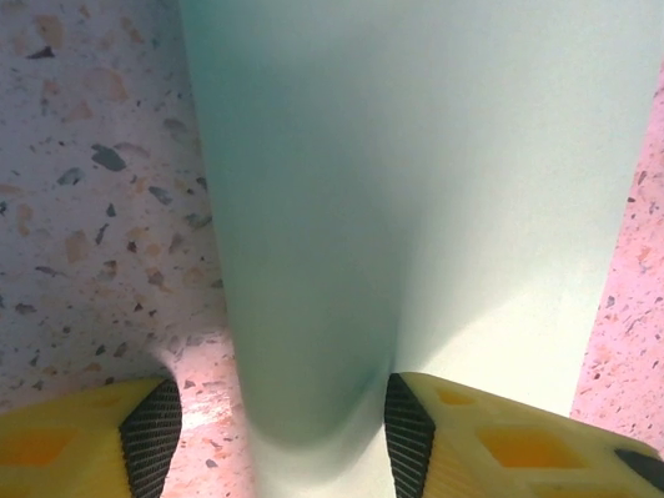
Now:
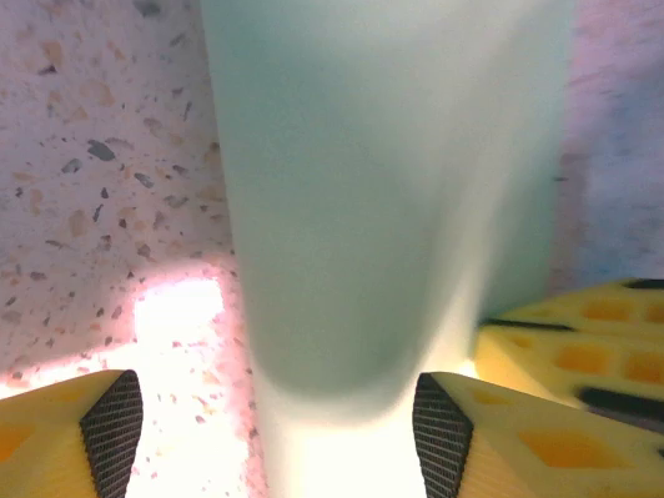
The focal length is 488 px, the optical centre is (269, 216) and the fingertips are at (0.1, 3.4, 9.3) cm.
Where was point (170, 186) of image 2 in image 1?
[192, 203]
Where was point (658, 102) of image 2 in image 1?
out of view
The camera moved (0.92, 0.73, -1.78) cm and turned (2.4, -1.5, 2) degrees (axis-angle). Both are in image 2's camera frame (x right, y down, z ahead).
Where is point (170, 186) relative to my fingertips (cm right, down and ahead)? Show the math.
In image 1: (192, 203)
Lens distortion: small
With the camera's turn undone = (192, 203) rotated by (-2.4, 1.5, -2) degrees = (205, 226)
Parallax in y = 226 - 186 = 40 px
Pixels from centre = 226 - 216 = 10 px
Depth = (focal length × move down - pixels from centre × move ahead) / parallax = (488 × 0.73 - 10 × (-1.78)) / 40 = (356.24 - (-17.8)) / 40 = 374.04 / 40 = 9.4 cm
Right of the camera = (x - centre x) × depth / focal length = (170 - 269) × 9.4 / 488 = -1.9 cm
Down from the camera = (y - centre y) × depth / focal length = (186 - 216) × 9.4 / 488 = -0.6 cm
From the fingertips = (right, down, depth) - fingertips = (-1.9, -0.6, 9.4) - (0.1, 3.4, 9.3) = (-2.0, -4.0, 0.1) cm
Between the fingers? no
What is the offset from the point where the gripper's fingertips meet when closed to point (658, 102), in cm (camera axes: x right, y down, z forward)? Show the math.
In image 1: out of view, so can't triangulate
Depth by eye ≈ 12.3 cm
Right of the camera ≈ 10.0 cm
Down from the camera ≈ -2.9 cm
From the fingertips = (right, down, depth) - fingertips = (10.0, -2.9, 12.3) - (0.1, 3.4, 9.3) = (9.9, -6.3, 3.0) cm
Between the fingers? no
